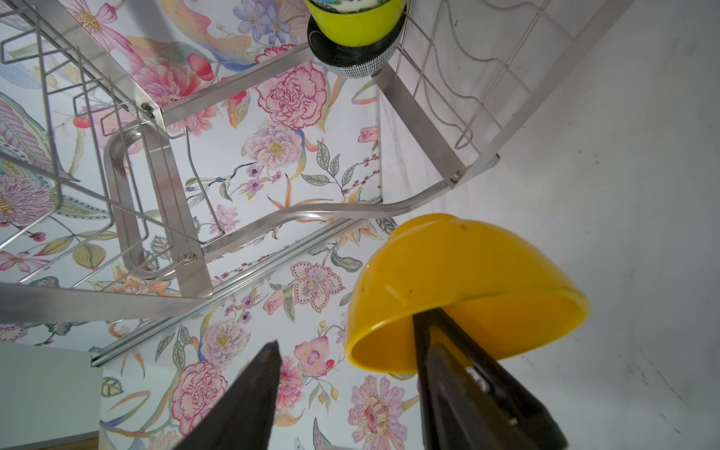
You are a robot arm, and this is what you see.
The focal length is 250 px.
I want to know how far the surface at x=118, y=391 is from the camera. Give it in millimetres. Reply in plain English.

Close to 691 mm.

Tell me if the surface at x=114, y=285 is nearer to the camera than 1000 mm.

yes

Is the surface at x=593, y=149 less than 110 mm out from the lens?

no

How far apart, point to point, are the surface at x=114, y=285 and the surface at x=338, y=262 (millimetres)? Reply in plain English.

Estimated: 554 mm.

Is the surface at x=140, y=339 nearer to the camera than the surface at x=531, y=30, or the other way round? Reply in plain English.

That would be the surface at x=531, y=30.

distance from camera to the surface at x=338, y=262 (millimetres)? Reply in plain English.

That's 796 mm.

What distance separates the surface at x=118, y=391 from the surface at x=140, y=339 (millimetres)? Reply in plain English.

It's about 121 mm.

